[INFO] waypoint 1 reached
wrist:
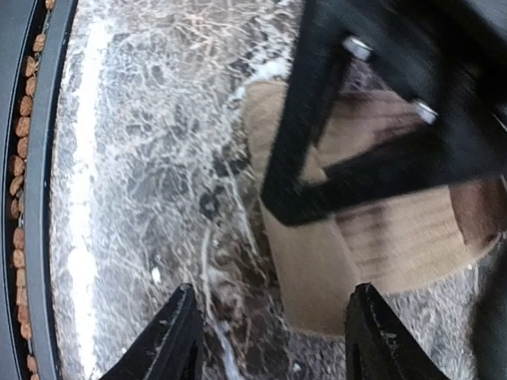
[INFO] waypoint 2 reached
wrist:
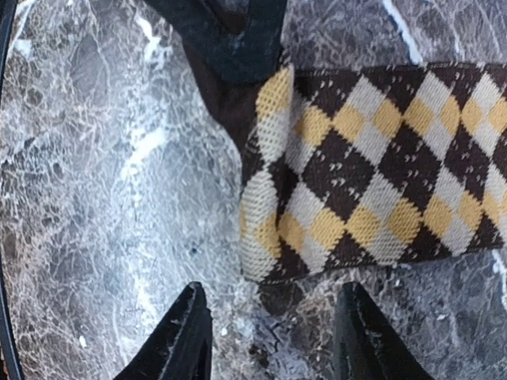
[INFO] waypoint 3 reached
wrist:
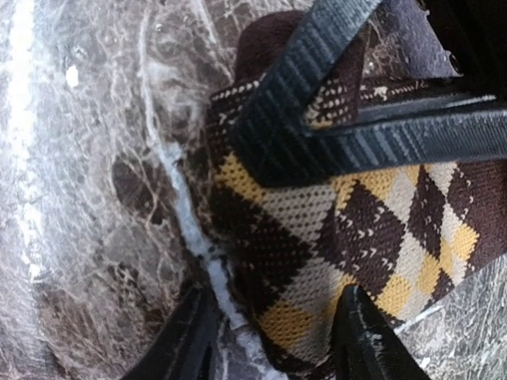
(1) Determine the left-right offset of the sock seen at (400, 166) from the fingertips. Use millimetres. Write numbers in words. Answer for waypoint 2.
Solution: fifty-six millimetres right
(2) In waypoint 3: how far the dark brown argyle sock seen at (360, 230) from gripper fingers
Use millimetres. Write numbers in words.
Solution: forty-five millimetres
